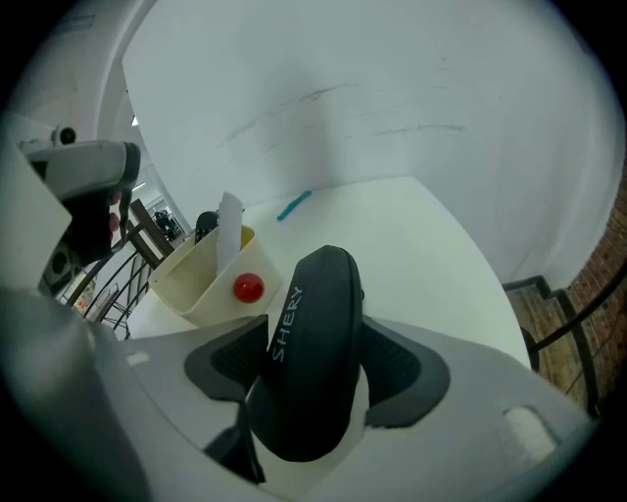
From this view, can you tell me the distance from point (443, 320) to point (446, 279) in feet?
0.16

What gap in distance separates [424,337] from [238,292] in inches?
5.87

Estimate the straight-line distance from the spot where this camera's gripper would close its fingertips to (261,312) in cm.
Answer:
8.9

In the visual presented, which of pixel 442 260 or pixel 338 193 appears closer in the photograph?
pixel 442 260

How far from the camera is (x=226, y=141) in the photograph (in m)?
0.42

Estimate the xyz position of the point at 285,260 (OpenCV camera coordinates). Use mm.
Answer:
(-50, 20, 248)

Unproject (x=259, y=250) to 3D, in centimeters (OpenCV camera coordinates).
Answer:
(-6.4, 0.2, 16.5)

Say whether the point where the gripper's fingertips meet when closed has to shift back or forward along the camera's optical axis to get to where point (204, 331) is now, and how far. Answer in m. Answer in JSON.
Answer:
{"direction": "back", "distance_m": 0.040}

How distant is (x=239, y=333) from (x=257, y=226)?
1.171 feet

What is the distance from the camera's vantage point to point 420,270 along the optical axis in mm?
156

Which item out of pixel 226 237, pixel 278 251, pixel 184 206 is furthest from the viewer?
pixel 184 206

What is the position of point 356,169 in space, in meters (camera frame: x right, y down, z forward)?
(0.124, -0.239, 0.406)

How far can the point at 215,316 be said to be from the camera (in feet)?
0.38

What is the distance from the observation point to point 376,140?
13.36 inches

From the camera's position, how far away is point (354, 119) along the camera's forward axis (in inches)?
12.46

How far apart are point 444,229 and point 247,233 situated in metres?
0.28

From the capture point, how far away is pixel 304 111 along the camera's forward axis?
0.33 meters

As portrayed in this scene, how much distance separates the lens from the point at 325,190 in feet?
1.47

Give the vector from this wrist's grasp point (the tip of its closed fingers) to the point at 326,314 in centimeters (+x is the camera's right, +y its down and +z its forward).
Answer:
(1.5, -0.8, -1.0)

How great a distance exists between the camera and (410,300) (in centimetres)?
13.5

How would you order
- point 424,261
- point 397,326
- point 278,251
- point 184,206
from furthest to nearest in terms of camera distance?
point 184,206 > point 278,251 > point 424,261 > point 397,326

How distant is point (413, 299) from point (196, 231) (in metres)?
0.28

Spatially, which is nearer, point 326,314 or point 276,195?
point 326,314

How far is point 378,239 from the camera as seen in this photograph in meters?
0.22

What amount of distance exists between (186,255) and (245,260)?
0.07 metres

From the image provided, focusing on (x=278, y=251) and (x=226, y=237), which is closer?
(x=226, y=237)

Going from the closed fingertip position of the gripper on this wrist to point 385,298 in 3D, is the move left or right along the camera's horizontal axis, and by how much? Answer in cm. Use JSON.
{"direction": "right", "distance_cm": 8.3}
